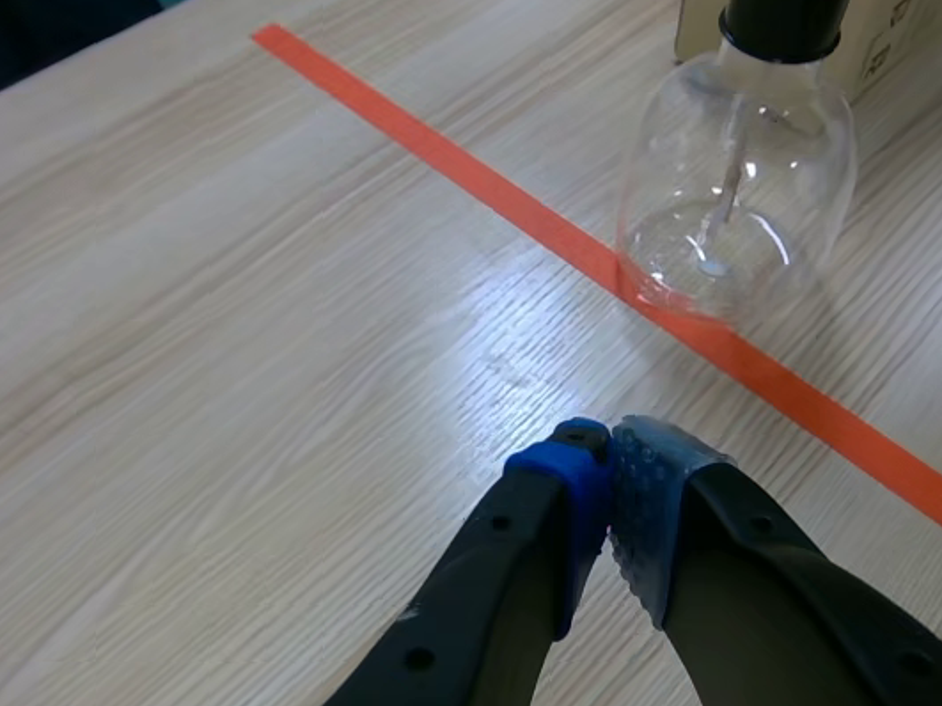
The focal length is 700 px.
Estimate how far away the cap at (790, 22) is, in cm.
21.9
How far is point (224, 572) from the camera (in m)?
0.26
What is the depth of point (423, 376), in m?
0.30
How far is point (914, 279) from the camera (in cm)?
32.6
